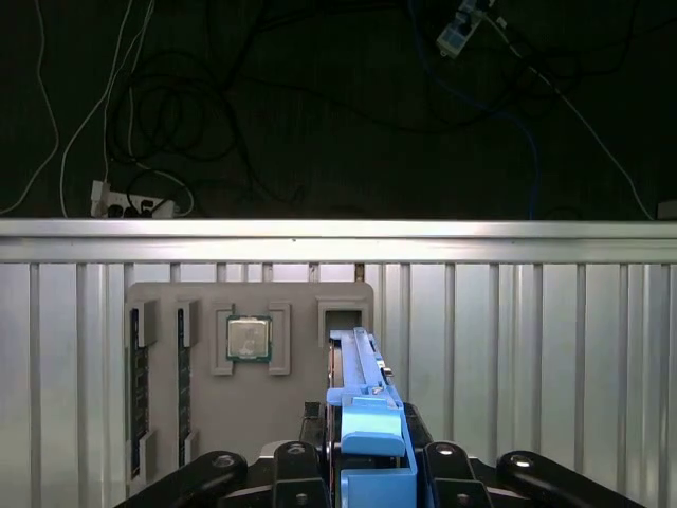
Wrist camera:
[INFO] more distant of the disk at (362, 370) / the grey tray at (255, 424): The grey tray
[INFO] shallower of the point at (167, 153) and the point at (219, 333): The point at (219, 333)
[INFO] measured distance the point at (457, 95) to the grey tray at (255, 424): 1135 millimeters
